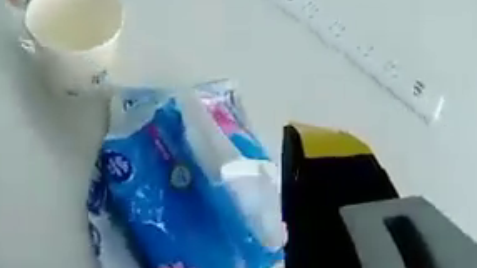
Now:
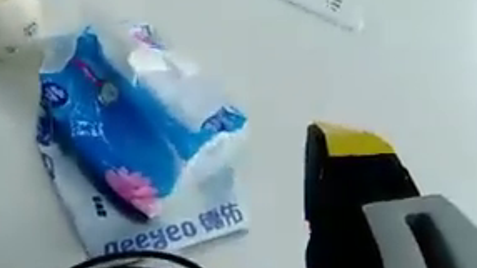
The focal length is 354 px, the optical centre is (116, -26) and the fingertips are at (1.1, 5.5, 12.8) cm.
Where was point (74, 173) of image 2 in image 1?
[120, 250]
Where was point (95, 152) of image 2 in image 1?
[154, 242]
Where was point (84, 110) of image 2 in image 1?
[148, 193]
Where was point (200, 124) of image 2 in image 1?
[279, 247]
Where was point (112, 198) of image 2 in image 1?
out of view
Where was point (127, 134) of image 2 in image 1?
[192, 228]
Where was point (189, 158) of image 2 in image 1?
out of view
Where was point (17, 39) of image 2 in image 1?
[82, 84]
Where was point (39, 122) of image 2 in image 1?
[91, 185]
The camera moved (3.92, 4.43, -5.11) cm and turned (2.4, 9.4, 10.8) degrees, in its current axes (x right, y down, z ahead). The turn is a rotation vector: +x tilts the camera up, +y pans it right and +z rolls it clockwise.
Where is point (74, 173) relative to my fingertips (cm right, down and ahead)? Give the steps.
In image 1: (120, 250)
Lens distortion: too large to triangulate
Depth ≈ 22.1 cm
Right of the camera ≈ -3.0 cm
Down from the camera ≈ 14.2 cm
Offset = (right, down, depth) - fingertips = (-3.0, 14.2, 22.1) - (1.1, 5.5, 12.8) = (-4.1, 8.7, 9.3) cm
Would the fingertips close on that exact spot? no
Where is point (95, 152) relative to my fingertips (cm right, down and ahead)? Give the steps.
In image 1: (154, 242)
Lens distortion: too large to triangulate
Depth ≈ 21.3 cm
Right of the camera ≈ -1.4 cm
Down from the camera ≈ 11.8 cm
Offset = (right, down, depth) - fingertips = (-1.4, 11.8, 21.3) - (1.1, 5.5, 12.8) = (-2.5, 6.3, 8.5) cm
Would the fingertips close on that exact spot? no
